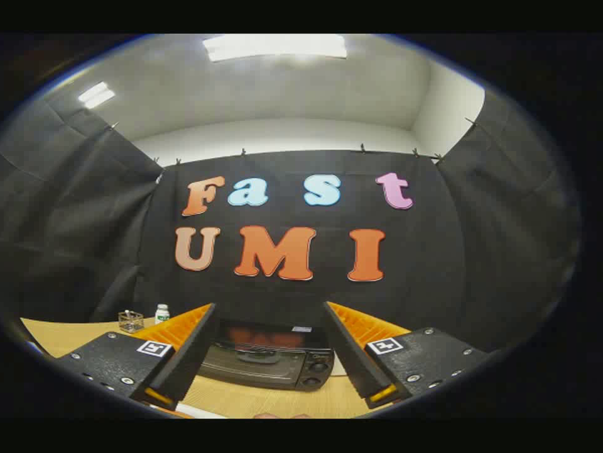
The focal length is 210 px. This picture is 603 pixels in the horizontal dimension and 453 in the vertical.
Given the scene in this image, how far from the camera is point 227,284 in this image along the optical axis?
998mm

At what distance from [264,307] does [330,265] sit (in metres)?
0.405

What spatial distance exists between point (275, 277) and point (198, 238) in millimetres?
550

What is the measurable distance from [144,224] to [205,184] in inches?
24.48

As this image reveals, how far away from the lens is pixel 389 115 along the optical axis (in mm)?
2102

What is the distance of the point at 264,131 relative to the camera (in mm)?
2114

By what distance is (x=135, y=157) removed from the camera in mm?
1067

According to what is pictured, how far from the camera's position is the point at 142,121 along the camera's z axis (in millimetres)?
1825

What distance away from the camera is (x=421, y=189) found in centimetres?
104.9

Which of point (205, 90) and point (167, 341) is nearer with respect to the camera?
point (167, 341)

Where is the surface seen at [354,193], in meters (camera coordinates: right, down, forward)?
(0.290, -0.204, 1.078)

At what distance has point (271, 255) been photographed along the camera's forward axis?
3.310ft

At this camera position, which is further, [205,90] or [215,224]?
[205,90]

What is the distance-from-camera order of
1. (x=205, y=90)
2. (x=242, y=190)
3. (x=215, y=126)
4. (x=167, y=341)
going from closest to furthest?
1. (x=167, y=341)
2. (x=242, y=190)
3. (x=205, y=90)
4. (x=215, y=126)

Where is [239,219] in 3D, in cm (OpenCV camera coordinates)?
(-34.8, -4.8, 111.4)

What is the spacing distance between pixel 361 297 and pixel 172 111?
297.3 centimetres

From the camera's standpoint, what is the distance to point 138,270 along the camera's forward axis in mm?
1119

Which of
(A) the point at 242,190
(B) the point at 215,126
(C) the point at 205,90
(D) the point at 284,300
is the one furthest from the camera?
(B) the point at 215,126

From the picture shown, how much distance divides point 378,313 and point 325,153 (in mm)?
1087

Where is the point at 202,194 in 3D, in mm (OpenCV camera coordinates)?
(-644, -253, 1229)

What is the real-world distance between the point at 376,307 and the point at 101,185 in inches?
70.51

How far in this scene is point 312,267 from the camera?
3.161 ft
